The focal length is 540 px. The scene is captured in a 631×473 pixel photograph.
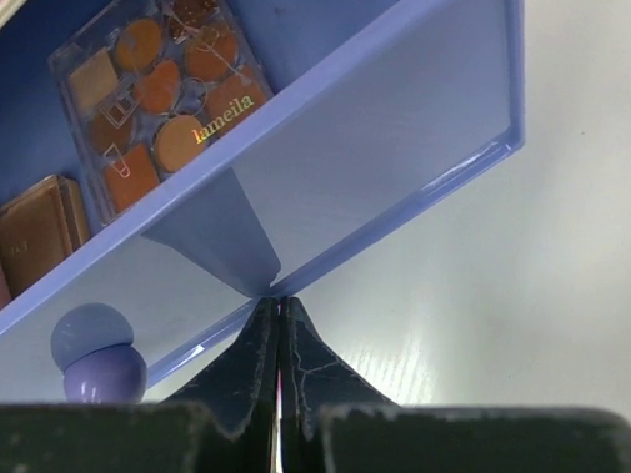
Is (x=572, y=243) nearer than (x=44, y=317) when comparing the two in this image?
No

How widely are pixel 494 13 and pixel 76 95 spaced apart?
156mm

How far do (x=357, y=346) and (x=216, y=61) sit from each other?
0.125 meters

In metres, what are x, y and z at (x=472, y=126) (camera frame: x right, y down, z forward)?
(0.032, -0.023, 0.114)

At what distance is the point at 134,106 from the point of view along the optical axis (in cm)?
17.7

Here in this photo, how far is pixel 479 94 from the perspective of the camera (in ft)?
0.339

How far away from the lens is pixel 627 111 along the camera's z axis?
203 mm

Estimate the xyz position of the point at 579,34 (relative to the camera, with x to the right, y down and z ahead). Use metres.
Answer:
(0.101, -0.078, 0.214)

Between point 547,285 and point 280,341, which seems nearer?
point 280,341

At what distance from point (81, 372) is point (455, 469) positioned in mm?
113

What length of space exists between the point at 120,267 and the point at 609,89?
0.625 ft

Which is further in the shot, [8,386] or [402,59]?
[8,386]

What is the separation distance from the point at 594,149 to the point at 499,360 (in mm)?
85

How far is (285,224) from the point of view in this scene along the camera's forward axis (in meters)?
0.114

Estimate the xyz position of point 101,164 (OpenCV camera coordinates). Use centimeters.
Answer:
(-7.2, -2.4, 17.8)

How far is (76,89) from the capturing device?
191 millimetres

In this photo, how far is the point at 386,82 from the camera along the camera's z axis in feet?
0.285

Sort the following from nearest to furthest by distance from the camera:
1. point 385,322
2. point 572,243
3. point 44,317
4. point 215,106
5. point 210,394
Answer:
point 210,394 → point 44,317 → point 215,106 → point 572,243 → point 385,322

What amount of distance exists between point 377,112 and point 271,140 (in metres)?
0.020

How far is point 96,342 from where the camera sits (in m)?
0.121

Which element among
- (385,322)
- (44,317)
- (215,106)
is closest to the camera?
(44,317)

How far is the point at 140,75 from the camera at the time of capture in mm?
179

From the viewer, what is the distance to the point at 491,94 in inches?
4.15
